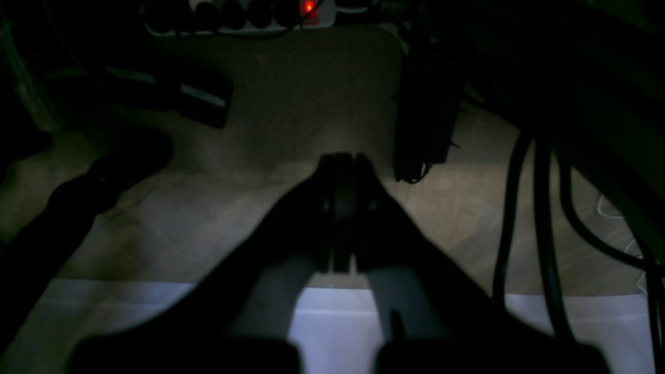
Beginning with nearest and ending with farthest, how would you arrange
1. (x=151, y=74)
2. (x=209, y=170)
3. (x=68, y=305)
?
(x=151, y=74) → (x=209, y=170) → (x=68, y=305)

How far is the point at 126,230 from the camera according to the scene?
2.594 ft

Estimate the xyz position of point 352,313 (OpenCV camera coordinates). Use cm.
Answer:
(4.4, 37.7, 86.2)

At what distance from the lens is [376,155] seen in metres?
0.59

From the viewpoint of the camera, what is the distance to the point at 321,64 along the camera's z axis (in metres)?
0.48

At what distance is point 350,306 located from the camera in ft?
2.84

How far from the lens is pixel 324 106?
0.53 m

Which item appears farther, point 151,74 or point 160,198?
point 160,198

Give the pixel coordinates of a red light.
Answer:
(309, 8)

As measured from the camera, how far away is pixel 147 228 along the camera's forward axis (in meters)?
0.78

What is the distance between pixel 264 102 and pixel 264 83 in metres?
0.03

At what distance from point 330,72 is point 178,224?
0.58 metres

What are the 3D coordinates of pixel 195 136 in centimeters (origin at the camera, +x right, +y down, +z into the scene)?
(-29.7, -11.2, 58.8)

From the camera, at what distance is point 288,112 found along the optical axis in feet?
1.78

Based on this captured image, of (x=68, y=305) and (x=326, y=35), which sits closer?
(x=326, y=35)

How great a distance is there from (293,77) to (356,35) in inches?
5.07

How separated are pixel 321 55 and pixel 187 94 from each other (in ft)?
0.74

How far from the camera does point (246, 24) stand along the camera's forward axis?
30.5 cm
